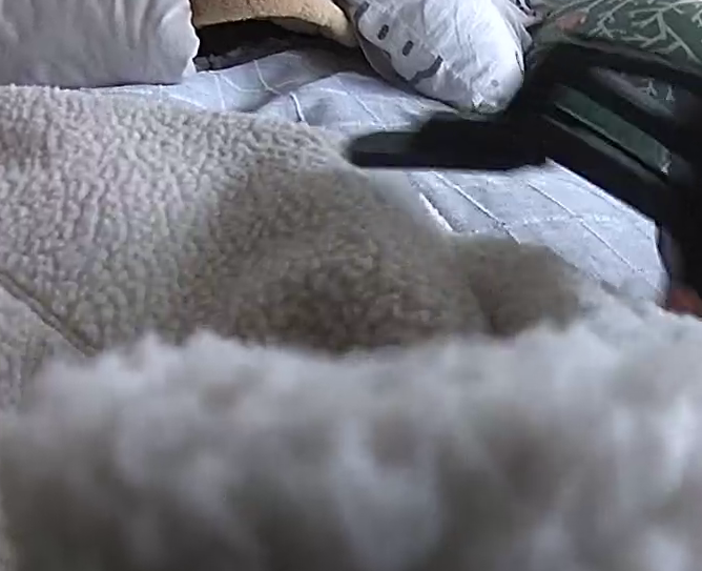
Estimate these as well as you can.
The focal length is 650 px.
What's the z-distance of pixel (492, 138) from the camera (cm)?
17.8 cm or so.
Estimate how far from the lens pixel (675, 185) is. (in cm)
I'd say 15.6 cm.
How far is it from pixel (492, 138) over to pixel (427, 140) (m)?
Roughly 0.019 m.
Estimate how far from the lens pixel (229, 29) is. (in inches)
Maybe 28.9 in.
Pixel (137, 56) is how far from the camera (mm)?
514 mm from the camera.
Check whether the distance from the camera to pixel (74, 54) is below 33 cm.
No
